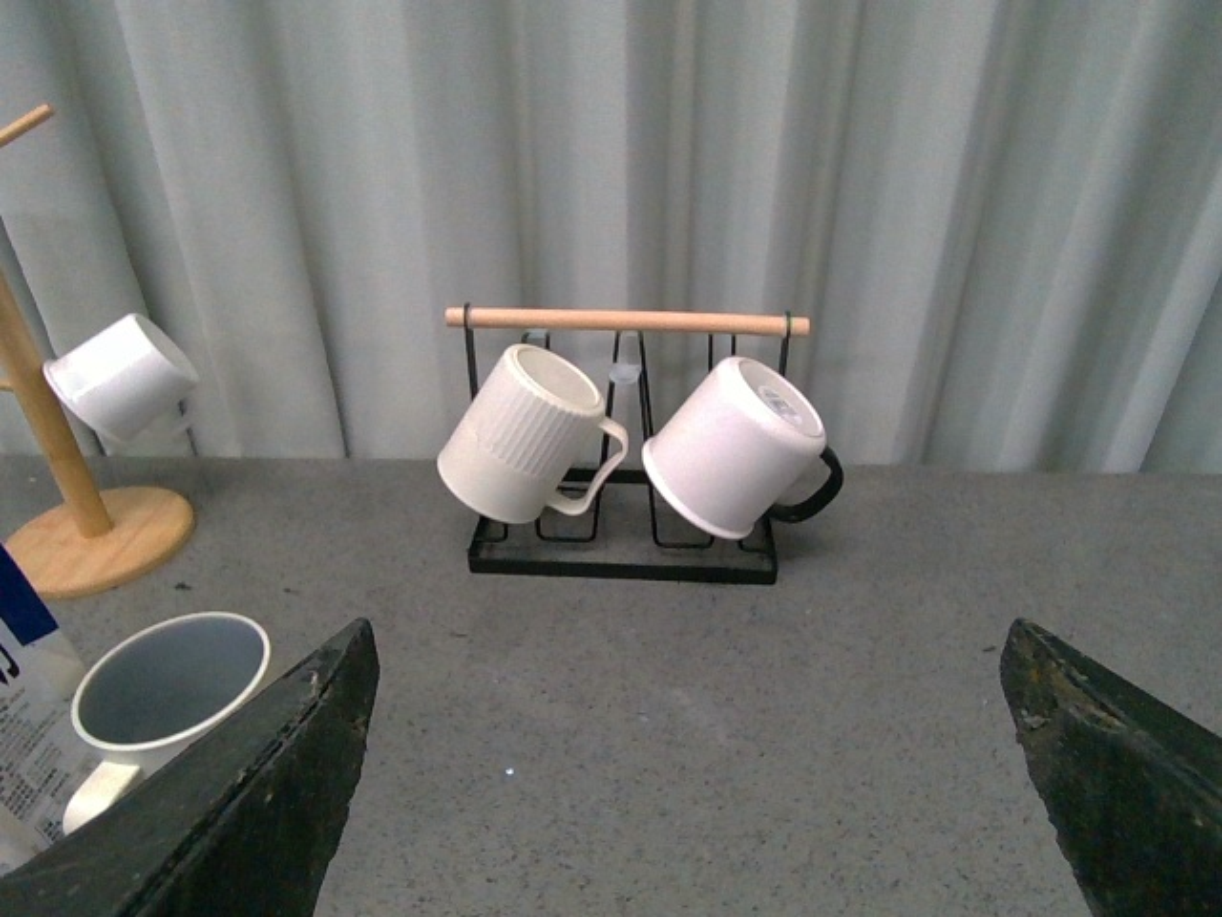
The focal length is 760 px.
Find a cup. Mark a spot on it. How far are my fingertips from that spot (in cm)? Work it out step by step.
Where the fingertips would meet: at (672, 638), depth ≈ 10.0 cm
Cup: at (537, 411), depth ≈ 47.2 cm
Ahead = object depth - fingertip depth = 47.2 - 10.0 = 37.2 cm
Right of the fingertips ≈ -5.4 cm
Down from the fingertips ≈ -5.7 cm
Distance = √(ahead² + right² + down²) = √(37.2² + (-5.4)² + (-5.7)²) = 38.0 cm
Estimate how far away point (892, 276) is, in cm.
62.9
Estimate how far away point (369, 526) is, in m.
0.613
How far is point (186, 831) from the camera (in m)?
0.063
